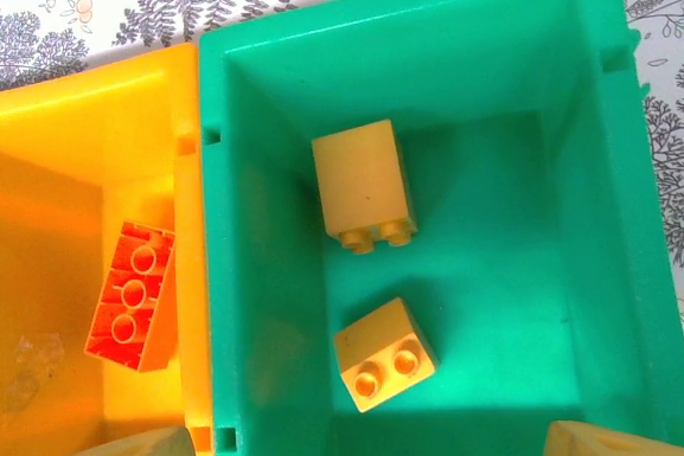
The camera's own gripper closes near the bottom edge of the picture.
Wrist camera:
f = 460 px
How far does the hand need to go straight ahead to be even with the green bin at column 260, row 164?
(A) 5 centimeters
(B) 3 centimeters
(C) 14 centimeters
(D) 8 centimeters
D
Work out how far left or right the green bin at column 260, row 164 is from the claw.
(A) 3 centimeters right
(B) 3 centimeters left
B
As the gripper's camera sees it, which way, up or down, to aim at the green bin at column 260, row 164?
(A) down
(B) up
B
